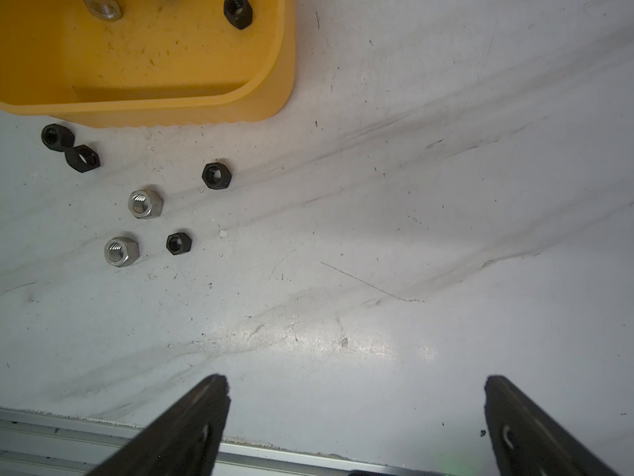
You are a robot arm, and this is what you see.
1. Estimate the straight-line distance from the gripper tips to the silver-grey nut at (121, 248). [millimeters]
282
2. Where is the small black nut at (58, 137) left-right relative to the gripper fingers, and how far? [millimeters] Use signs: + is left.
292
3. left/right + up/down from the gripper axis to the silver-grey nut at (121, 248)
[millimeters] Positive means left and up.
[229, -35]
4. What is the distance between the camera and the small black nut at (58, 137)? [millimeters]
258
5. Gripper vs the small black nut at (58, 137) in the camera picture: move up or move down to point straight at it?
up
